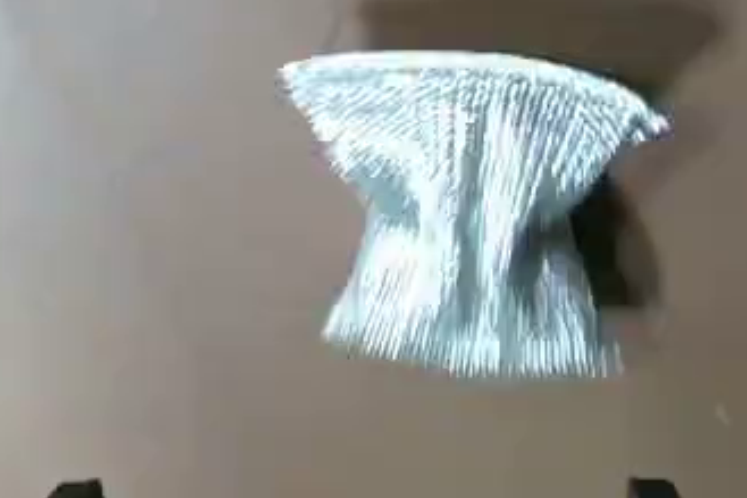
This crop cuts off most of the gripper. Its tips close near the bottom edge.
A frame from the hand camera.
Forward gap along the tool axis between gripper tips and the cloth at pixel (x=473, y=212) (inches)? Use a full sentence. The forward offset of the cloth at pixel (x=473, y=212) from the gripper's fingertips along the tool axis is 3.9 in.
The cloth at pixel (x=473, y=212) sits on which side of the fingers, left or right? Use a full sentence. In the photo, the cloth at pixel (x=473, y=212) is found to the right of the gripper.
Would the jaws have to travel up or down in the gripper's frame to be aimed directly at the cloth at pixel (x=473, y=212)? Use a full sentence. For pointing at the cloth at pixel (x=473, y=212), the required vertical shift in the gripper frame is up.
